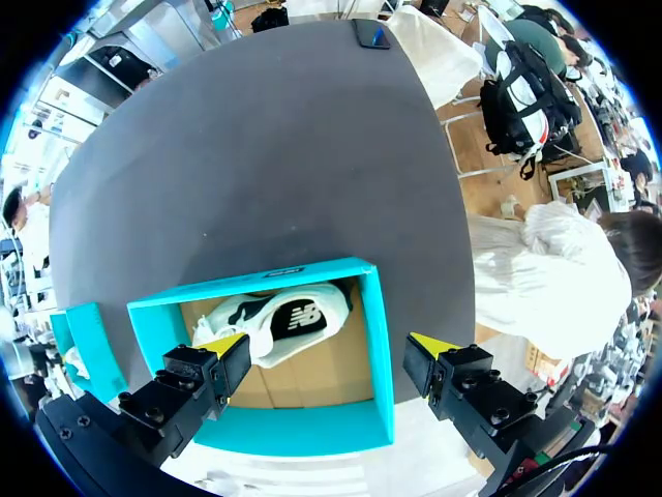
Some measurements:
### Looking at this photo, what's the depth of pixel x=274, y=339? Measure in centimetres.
Around 30.0 centimetres.

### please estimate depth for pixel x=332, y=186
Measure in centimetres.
Around 36.0 centimetres.

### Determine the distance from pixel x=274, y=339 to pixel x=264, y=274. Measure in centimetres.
Around 9.7 centimetres.

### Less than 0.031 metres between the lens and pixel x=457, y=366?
No.

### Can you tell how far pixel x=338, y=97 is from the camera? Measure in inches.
Around 13.9 inches.

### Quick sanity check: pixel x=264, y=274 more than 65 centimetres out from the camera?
No.

